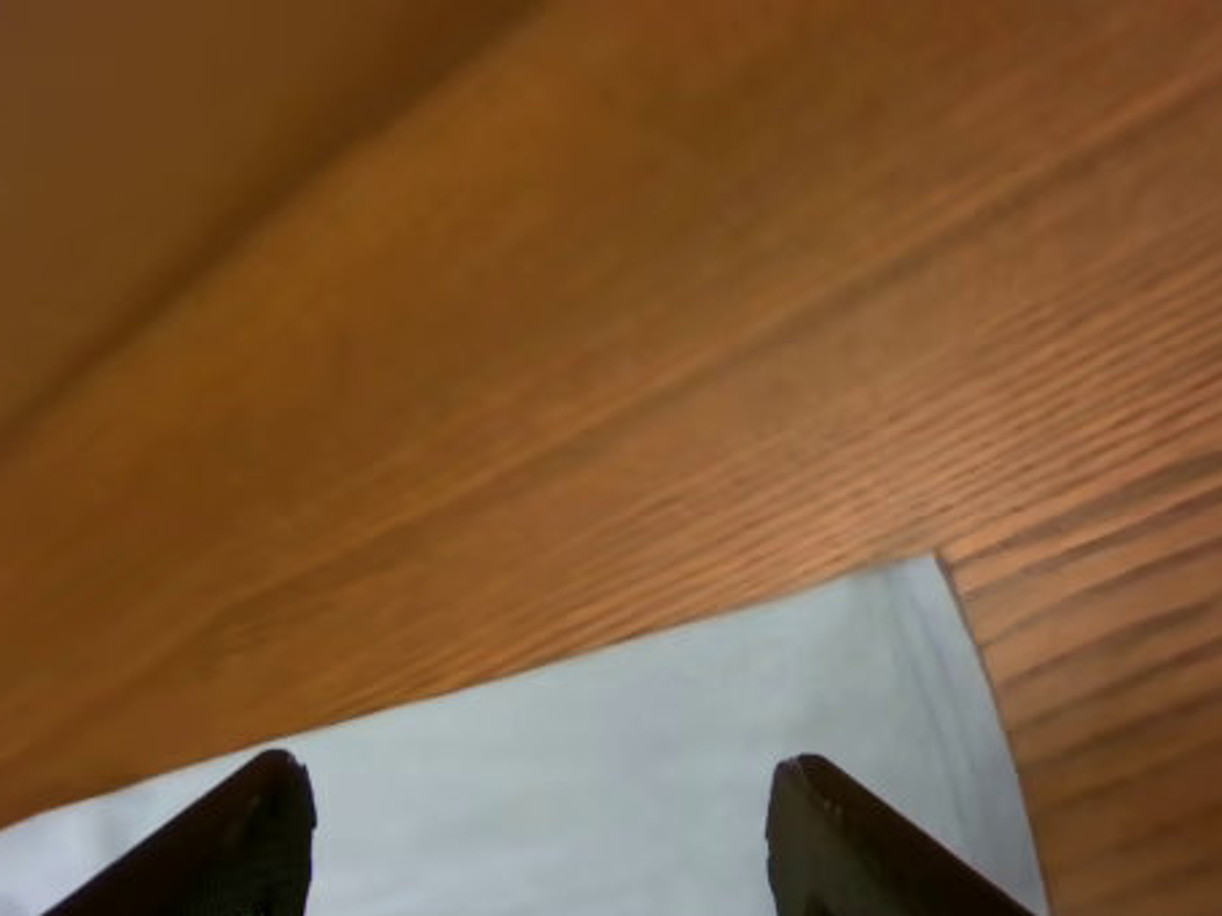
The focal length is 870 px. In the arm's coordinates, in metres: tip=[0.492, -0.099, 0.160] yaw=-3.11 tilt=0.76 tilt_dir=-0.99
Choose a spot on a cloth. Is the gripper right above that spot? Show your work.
Cloth: at (541, 801)
Where the gripper would land: (808, 717)
Gap right in the picture ≈ -0.083 m
Gap up in the picture ≈ -0.028 m
Picture right, in the arm's axes = (cos(yaw), sin(yaw)) = (cos(-3.11), sin(-3.11)) = (-1.000, -0.032)
Picture up, in the arm's axes = (-sin(yaw), cos(yaw)) = (0.032, -1.000)
Move = gap right · picture right + gap up · picture up = -0.083 · (-1.000, -0.032) + (-0.028) · (0.032, -1.000) = (0.082, 0.031) m
New position = tip + move = (0.492, -0.099) + (0.082, 0.031) = (0.574, -0.068) m
Distance to move = √(0.082² + 0.031²) = 0.088 m
Lined up (within 0.02 m)? 0.088 ≥ 0.02, so no
